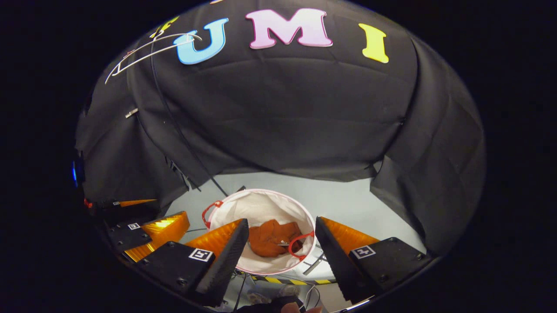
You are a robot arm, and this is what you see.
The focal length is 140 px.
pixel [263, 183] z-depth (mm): 1221
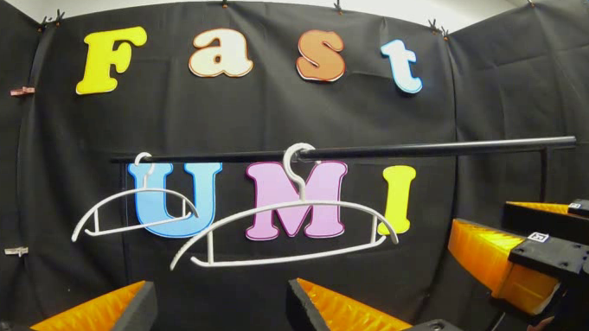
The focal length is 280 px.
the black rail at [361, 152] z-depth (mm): 377
